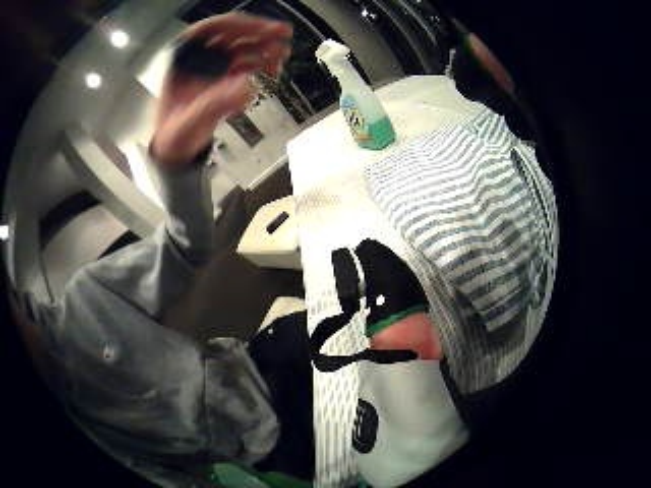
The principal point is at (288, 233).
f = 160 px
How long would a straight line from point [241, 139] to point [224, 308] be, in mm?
~2592 mm

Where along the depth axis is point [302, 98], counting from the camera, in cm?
About 231.7 cm from the camera.

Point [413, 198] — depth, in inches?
Estimated at 4.8 in.

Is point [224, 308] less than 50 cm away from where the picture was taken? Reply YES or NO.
NO

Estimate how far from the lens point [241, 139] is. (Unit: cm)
241.0 cm from the camera.

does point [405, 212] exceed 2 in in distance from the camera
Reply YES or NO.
YES

